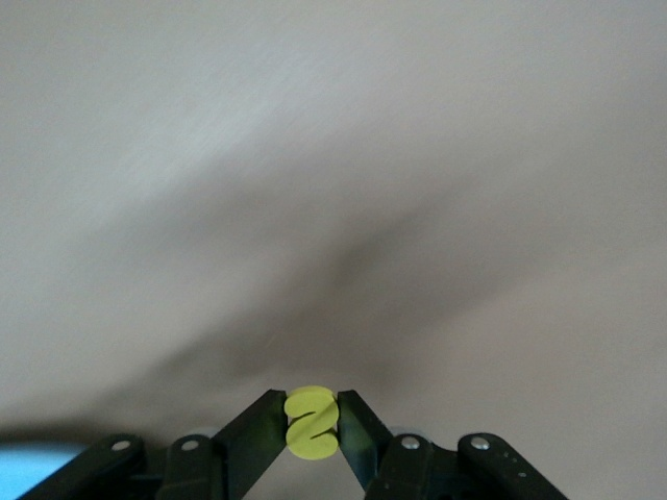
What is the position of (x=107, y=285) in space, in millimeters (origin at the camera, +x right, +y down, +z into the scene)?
(-104, 14, 182)

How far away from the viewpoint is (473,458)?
0.10 meters

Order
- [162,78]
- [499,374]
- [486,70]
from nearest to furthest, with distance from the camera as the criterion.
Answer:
[162,78], [486,70], [499,374]

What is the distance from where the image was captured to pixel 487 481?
9.6 cm

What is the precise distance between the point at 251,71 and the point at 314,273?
0.10m

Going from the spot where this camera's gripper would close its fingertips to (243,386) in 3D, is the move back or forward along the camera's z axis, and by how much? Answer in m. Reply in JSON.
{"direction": "forward", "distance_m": 0.038}

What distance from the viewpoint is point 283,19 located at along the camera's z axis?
0.17m

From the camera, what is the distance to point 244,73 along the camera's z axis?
174 millimetres

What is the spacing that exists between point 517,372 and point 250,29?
221 mm

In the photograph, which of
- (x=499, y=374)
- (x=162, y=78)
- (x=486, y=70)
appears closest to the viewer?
(x=162, y=78)

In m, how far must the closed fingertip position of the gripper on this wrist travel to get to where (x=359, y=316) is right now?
0.06

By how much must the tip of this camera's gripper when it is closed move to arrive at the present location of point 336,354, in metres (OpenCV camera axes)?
(0.010, -0.011, 0.043)

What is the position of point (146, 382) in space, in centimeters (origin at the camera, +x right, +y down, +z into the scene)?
(-9.2, 6.2, 19.4)

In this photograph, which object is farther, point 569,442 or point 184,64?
point 569,442

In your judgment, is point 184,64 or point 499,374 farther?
point 499,374

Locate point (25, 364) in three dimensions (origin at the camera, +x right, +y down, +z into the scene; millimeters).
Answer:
(-142, 50, 183)

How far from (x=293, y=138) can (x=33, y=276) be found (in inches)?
5.12

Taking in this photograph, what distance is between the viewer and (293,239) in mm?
191

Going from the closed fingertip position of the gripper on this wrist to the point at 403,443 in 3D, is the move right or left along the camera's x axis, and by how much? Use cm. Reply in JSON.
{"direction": "right", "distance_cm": 2.9}

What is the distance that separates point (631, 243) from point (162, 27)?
0.26 m

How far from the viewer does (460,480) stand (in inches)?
3.87

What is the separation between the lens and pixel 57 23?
0.16 meters

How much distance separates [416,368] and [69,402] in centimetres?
17.2

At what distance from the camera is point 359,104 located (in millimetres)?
184

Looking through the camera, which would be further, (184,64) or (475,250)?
(475,250)

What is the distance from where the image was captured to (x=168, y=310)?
189 mm

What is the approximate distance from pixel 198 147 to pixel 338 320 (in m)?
0.10
